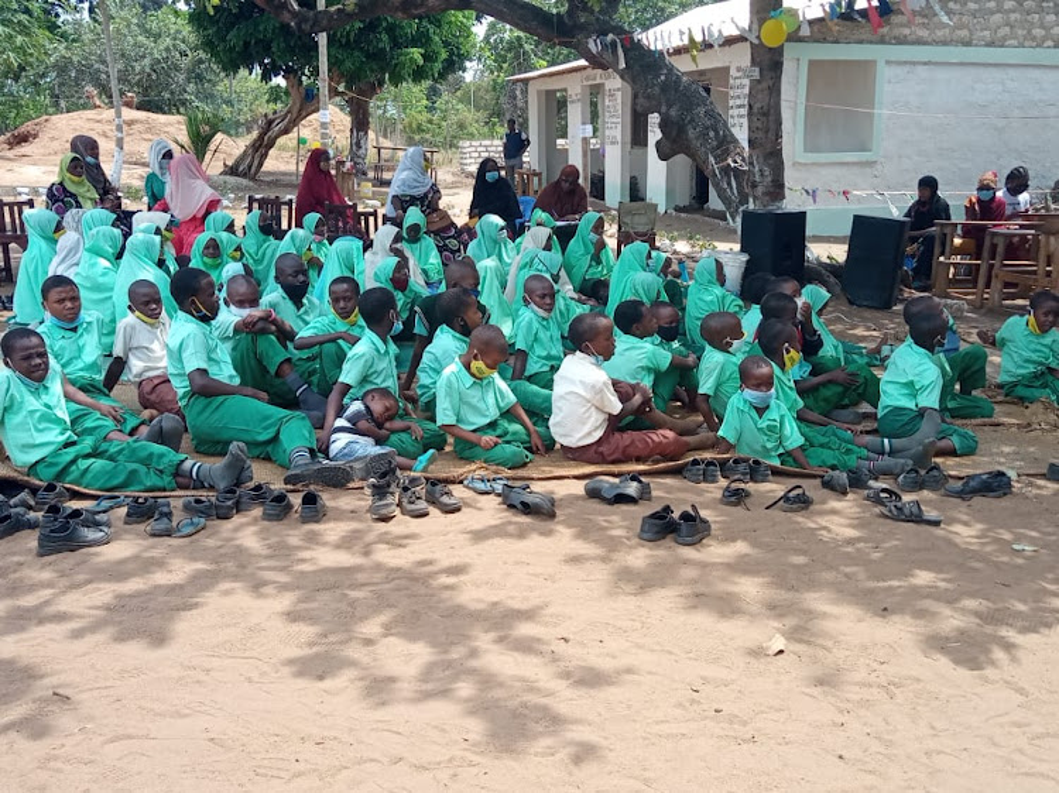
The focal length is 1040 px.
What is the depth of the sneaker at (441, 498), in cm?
486.3
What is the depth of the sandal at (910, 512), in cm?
467.6
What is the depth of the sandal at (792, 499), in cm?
482.8
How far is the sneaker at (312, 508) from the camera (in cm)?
468.4
